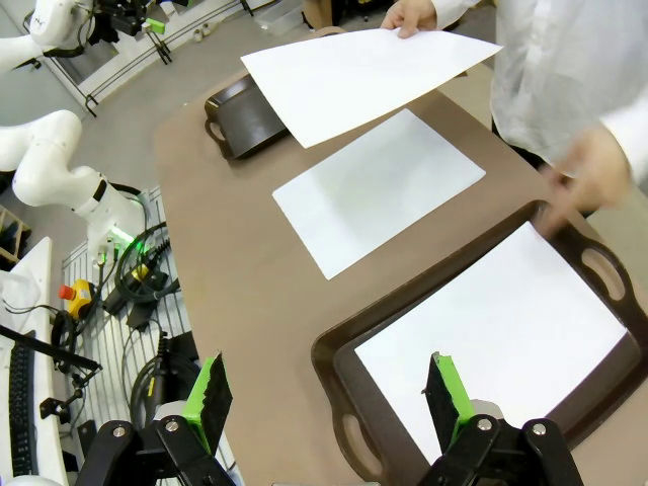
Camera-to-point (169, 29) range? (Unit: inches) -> approx. 133.1 inches
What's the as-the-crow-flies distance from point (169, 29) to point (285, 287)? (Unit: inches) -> approx. 167.2 inches
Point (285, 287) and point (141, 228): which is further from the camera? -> point (141, 228)
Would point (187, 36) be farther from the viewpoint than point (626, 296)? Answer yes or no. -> yes
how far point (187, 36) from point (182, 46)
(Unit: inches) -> approx. 5.2 inches
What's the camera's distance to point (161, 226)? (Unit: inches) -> approx. 34.4 inches
